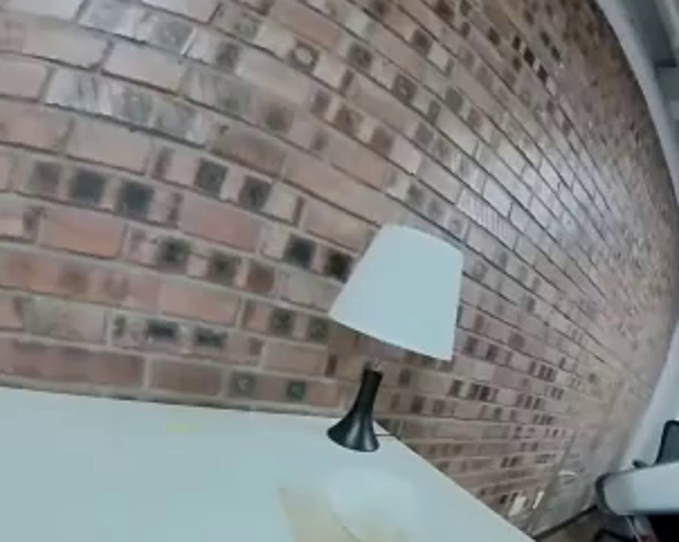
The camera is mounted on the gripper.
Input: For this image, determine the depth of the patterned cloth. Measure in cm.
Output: Not in the image
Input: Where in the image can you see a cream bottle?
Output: Can't see any cream bottle
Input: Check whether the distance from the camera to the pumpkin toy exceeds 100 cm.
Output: Pumpkin toy not visible
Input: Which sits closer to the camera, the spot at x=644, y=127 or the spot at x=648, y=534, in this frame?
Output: The spot at x=648, y=534
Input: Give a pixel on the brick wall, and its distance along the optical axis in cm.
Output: x=115, y=147, 46.3 cm
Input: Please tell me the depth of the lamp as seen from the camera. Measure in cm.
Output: 48.8 cm
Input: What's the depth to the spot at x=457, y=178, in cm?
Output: 74.7 cm
